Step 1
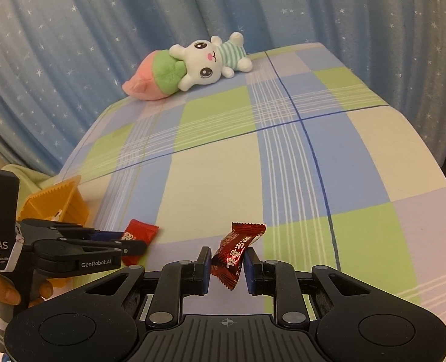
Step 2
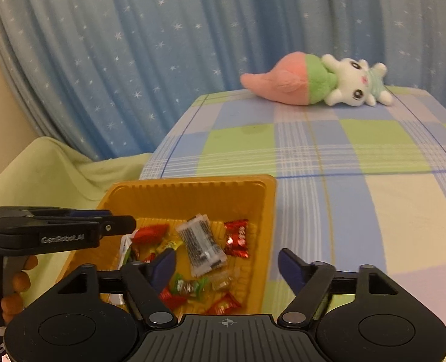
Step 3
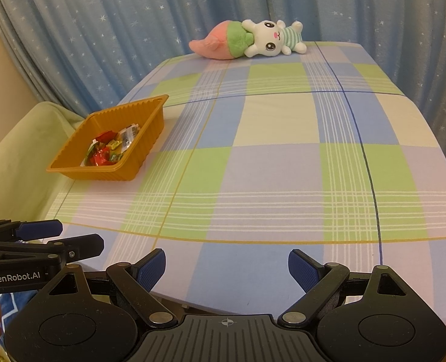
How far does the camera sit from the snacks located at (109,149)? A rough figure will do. around 19 inches
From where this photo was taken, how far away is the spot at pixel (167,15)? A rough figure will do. around 29 inches
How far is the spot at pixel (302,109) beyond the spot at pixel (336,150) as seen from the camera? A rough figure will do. around 3 inches
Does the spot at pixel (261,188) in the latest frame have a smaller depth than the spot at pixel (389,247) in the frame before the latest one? nope
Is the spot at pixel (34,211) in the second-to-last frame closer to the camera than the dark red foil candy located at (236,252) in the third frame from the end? nope
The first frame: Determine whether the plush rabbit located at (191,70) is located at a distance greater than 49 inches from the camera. nope
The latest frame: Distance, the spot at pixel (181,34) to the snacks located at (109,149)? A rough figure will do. around 26 inches
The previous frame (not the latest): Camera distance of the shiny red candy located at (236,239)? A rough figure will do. around 11 inches
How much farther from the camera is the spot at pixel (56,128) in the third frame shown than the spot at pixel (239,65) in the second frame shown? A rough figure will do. 15 inches
